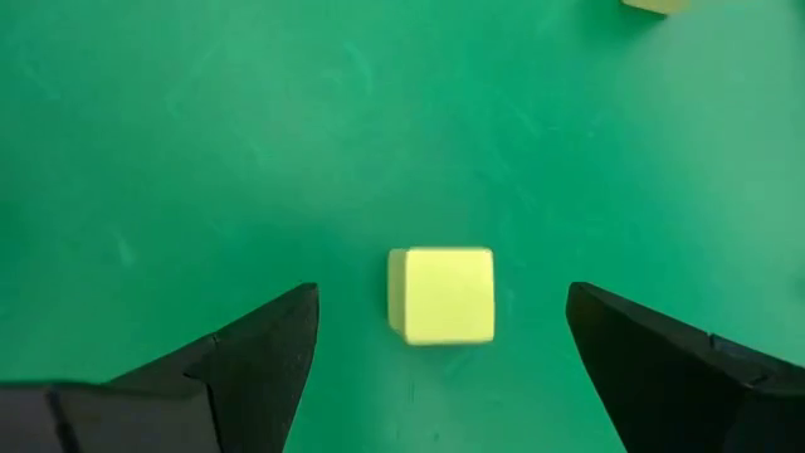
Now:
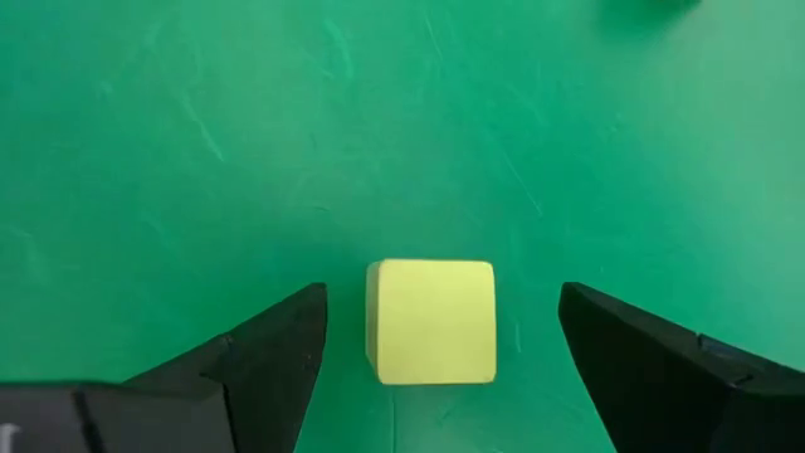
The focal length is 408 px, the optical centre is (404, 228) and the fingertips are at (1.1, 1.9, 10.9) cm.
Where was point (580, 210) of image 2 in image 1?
[566, 204]
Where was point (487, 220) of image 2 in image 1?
[486, 213]
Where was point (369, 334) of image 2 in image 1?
[387, 307]
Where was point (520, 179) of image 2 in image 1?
[514, 178]
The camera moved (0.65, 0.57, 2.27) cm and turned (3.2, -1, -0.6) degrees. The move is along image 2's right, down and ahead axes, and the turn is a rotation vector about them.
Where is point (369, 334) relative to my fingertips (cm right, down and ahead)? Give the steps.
In image 1: (387, 307)
Lens distortion: small
Corrected for the turn = (387, 307) rotated by (-3.2, 1, 0.6) degrees = (393, 331)
Parallax in x = 393 - 369 = 24 px
Pixels from centre = 393 - 404 = -11 px
Depth = (focal length * move right - pixels from centre * move ahead) / parallax = (408 * 0.65 - (-11) * 2.27) / 24 = (265.2 - (-24.97)) / 24 = 290.17 / 24 = 12.1 cm
Right of the camera = (x - centre x) * depth / focal length = (369 - 404) * 12.1 / 408 = -1.0 cm
Down from the camera = (y - centre y) * depth / focal length = (334 - 228) * 12.1 / 408 = 3.1 cm
Offset = (right, down, depth) - fingertips = (-1.0, 3.1, 12.1) - (1.1, 1.9, 10.9) = (-2.1, 1.2, 1.2) cm
Would closing now pinch that exact spot? maybe
